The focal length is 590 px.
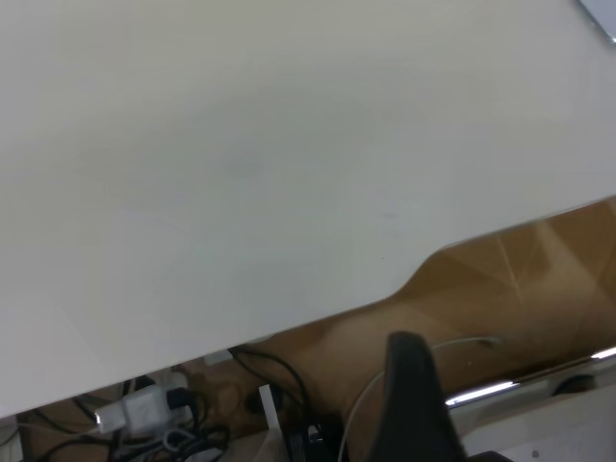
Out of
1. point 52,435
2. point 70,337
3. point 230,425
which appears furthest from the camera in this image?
point 52,435

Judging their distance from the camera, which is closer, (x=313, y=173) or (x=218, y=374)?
(x=313, y=173)

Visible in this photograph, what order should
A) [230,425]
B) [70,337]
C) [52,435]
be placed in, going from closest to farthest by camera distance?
[230,425], [70,337], [52,435]

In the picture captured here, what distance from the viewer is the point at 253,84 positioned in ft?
1.55

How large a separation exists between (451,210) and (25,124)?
341mm

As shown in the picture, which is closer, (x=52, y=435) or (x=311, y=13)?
(x=311, y=13)

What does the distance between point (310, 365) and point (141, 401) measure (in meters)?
0.35

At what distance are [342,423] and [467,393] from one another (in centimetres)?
27.1

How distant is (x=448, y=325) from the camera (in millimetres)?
1276

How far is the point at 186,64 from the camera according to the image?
47.7 cm

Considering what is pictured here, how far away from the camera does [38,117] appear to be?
0.47 metres

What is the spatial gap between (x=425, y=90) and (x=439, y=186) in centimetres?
7.9

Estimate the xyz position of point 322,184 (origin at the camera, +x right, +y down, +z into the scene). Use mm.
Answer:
(6, -42, 456)

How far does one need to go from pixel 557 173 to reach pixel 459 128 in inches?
3.22

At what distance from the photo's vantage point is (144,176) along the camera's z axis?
460 mm

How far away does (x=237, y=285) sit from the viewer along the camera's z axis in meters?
0.44

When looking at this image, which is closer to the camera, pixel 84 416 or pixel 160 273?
pixel 160 273

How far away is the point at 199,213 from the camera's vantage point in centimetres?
45.3

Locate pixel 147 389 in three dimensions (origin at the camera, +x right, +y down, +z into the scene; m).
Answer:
(-0.308, 0.280, 1.097)

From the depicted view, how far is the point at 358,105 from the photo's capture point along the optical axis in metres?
0.47

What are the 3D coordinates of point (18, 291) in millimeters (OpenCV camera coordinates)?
(-221, 40, 445)

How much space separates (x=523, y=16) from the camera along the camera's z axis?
1.569 feet

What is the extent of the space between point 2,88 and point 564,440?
91.7 centimetres
